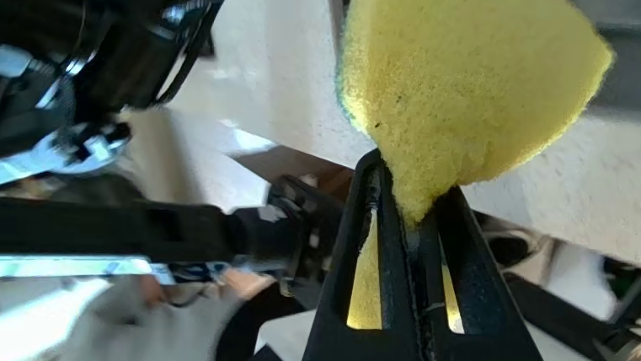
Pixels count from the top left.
So how far away from us is the surface at column 125, row 260 in this picture? [cm] Digits only.
=> 55.2
From the camera, how far is the surface at column 261, row 11? [cm] Digits only.
=> 65.5
What distance separates the surface at column 93, row 334 from the surface at column 632, row 313? [cm] Digits only.
=> 113.3
Farther one, the surface at column 632, row 313 or the surface at column 93, row 334?
=> surface at column 93, row 334
Check if the surface at column 307, row 283 is closer to camera than the surface at column 77, row 24. Yes or no?
=> no
